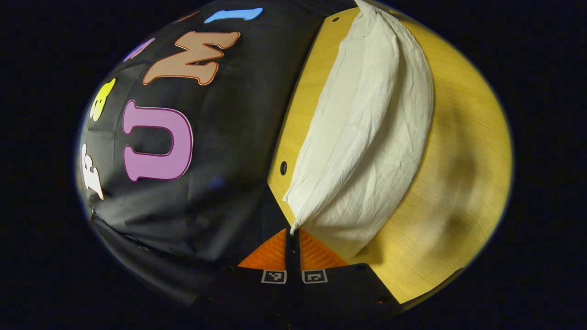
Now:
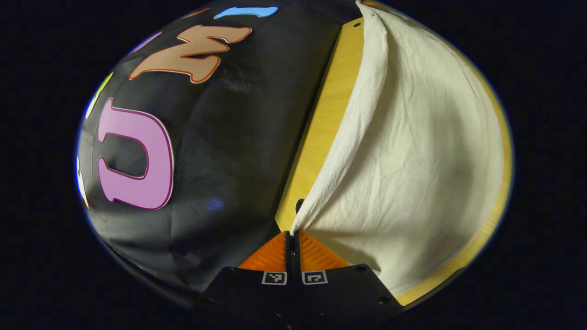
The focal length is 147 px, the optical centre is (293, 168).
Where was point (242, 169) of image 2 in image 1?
[241, 142]
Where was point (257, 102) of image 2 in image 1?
[249, 93]
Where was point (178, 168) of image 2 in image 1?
[195, 144]
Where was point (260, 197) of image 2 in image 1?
[254, 162]
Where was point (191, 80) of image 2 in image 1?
[199, 83]
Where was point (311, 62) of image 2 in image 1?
[291, 57]
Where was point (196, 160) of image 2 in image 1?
[208, 137]
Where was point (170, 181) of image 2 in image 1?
[190, 154]
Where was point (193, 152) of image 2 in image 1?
[206, 132]
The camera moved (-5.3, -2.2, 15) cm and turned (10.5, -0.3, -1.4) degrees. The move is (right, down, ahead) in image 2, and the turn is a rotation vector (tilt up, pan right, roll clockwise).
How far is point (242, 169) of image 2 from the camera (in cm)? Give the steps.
Match in image 1: (241, 142)
Lens distortion: small
Without the rotation = (241, 142) rotated by (-10.5, 0.3, 1.4) degrees = (243, 168)
Disparity in x = 243 - 242 = 1 px, too small to triangulate
Depth: about 36.0 cm
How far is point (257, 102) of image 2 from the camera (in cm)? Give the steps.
Match in image 1: (249, 93)
Lens distortion: too large to triangulate
Depth: about 33.4 cm
